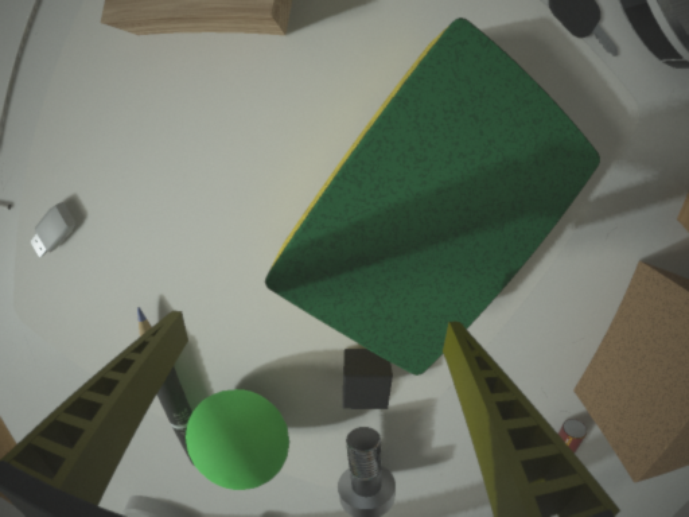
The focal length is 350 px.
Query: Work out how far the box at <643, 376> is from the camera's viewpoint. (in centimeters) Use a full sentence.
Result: The distance from the camera to the box at <643, 376> is 13.8 cm.
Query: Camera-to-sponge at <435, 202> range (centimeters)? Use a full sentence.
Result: The distance between the lens and the sponge at <435, 202> is 11.2 cm.
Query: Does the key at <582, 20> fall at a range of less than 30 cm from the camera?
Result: yes
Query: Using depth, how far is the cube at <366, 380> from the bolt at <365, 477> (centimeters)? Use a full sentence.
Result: The cube at <366, 380> and the bolt at <365, 477> sit about 7.4 cm from each other.
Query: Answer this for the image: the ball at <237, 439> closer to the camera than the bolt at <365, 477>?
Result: yes
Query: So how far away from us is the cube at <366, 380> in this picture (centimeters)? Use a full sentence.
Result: The cube at <366, 380> lies at roughly 15.8 cm from the camera.
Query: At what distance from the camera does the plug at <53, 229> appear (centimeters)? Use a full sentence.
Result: The plug at <53, 229> lies at roughly 14.6 cm from the camera.
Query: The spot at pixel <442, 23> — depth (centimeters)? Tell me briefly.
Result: The spot at pixel <442, 23> sits 12.2 cm from the camera.
